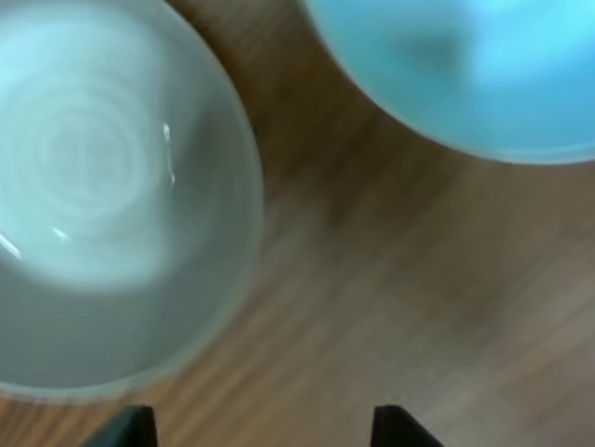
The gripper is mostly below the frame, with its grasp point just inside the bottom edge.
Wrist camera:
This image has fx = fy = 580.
1. With depth held fixed, what translation aligns the gripper with the bowl at [29, 170]? (in centimeters) A rough figure will do. Leave out the unit. Use signs: + is left and down.
(+7, -1)
